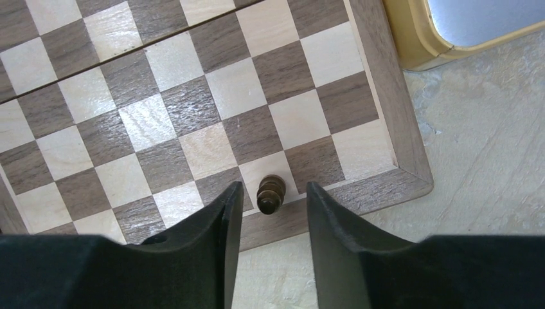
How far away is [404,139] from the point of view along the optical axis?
0.170 m

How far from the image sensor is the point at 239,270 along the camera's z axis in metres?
0.214

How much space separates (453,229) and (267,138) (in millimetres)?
151

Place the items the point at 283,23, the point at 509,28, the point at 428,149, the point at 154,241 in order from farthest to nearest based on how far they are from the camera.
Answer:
the point at 428,149, the point at 283,23, the point at 509,28, the point at 154,241

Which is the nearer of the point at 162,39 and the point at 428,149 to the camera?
the point at 162,39

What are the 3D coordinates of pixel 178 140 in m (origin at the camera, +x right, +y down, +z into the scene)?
(-0.063, -0.012, 0.177)

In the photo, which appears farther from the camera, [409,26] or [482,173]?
[482,173]

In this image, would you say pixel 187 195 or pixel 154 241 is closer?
pixel 154 241

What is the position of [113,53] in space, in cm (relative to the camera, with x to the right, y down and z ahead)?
(-10.2, -6.5, 17.2)

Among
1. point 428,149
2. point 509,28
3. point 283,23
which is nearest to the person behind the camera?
point 509,28

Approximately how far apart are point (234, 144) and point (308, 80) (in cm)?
6.0

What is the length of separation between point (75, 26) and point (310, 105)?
0.153 meters

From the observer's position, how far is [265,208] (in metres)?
0.143

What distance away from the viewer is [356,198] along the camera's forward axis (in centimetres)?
17.6

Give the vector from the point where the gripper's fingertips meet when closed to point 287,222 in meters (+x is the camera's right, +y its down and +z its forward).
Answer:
(0.008, 0.026, 0.031)

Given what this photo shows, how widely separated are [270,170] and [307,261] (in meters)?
0.082

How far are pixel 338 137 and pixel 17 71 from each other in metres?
0.208

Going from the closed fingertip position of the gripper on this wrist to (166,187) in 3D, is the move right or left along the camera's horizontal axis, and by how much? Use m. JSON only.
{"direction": "left", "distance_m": 0.071}

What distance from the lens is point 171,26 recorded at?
168 millimetres

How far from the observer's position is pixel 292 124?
172 millimetres

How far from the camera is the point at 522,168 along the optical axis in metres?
0.192

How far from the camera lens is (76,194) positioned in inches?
7.33

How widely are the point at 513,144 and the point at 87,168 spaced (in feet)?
0.948

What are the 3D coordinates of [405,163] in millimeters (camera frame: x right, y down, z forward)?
(79, 3, 172)

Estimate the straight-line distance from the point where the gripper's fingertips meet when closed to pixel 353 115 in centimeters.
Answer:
6.6

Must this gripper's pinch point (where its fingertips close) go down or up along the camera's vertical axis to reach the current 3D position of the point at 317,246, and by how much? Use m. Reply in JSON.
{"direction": "down", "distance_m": 0.017}

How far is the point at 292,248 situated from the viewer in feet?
0.687
